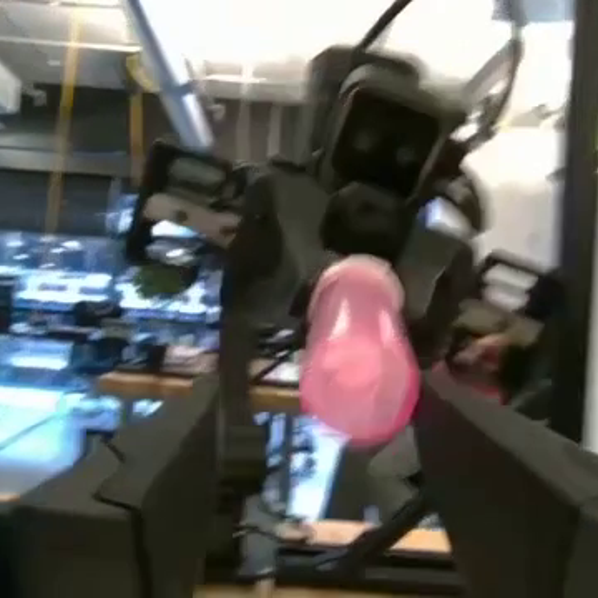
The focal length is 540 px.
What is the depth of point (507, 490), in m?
0.070
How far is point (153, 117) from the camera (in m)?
3.940
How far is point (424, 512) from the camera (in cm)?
55.9
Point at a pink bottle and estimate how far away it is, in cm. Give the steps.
Position in the image: (361, 379)
Edge pixels: (304, 350), (411, 350)
Apparent span = 411 - 304 = 107 px
Physical span ~ 2.2 cm
Depth = focal length * physical span / apparent span = 540 * 2.2 / 107 = 11.1 cm
